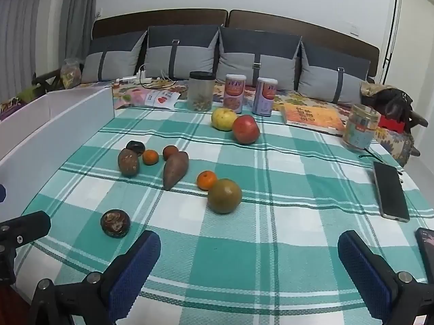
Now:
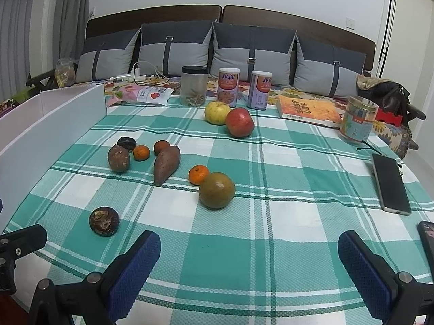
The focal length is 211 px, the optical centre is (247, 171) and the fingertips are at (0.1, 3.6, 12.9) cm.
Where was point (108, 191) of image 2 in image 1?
[118, 194]
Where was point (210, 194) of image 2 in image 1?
[218, 199]
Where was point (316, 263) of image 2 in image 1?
[317, 266]
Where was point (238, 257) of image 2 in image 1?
[244, 259]
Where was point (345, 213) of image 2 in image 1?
[345, 219]
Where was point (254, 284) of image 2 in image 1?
[259, 284]
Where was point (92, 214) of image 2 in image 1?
[104, 216]
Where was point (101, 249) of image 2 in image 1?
[112, 250]
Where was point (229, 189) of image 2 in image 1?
[237, 195]
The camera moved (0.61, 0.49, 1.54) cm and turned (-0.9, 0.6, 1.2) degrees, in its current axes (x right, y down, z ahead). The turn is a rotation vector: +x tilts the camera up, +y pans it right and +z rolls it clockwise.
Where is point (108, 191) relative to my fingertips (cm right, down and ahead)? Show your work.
Same point in image 1: (118, 194)
Lens distortion: too large to triangulate
Depth by eye: about 27.4 cm
Right of the camera: about -21.7 cm
Down from the camera: about 3.2 cm
From the fingertips = (right, down, depth) - fingertips = (-21.7, 3.2, 27.4) - (0.1, 3.6, 12.9) = (-21.8, -0.4, 14.5) cm
Between the fingers? no
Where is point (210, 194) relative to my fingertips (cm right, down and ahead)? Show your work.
Same point in image 1: (218, 199)
Lens distortion: small
Without the rotation = (218, 199) rotated by (0.9, -0.6, -1.2) degrees = (216, 196)
Disparity in x = 216 - 210 = 6 px, too small to triangulate
Depth by eye: about 26.6 cm
Right of the camera: about -4.9 cm
Down from the camera: about 3.0 cm
From the fingertips = (right, down, depth) - fingertips = (-4.9, 3.0, 26.6) - (0.1, 3.6, 12.9) = (-5.0, -0.6, 13.7) cm
Between the fingers? no
